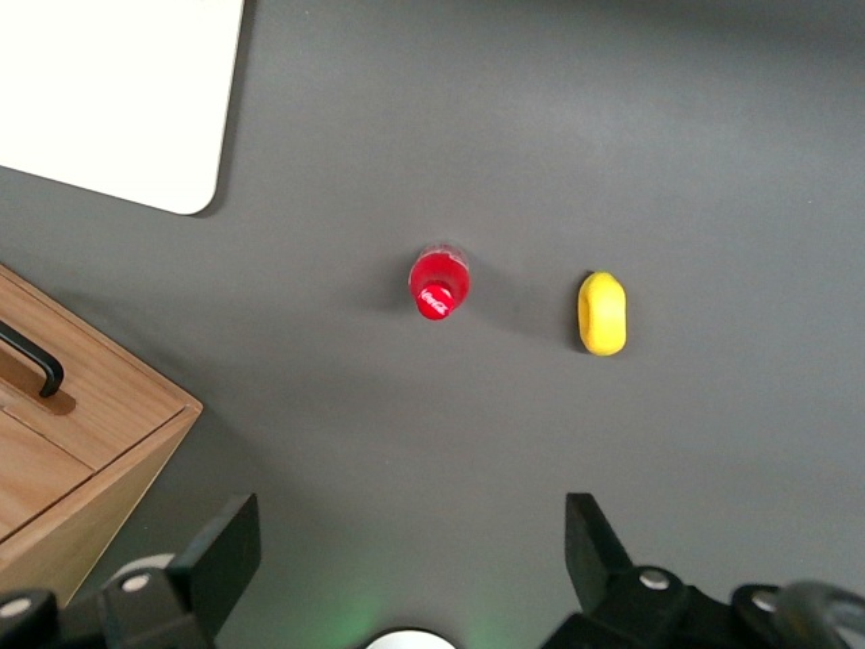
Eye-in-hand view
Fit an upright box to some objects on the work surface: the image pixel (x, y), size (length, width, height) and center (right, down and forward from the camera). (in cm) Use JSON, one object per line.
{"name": "red bottle", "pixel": [439, 279], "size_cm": [4.4, 4.3, 18.7], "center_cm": [0.8, -4.9, 45.1]}
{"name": "yellow object", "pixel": [602, 298], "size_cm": [7.8, 4.0, 4.9], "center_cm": [16.7, -1.5, 52.4]}

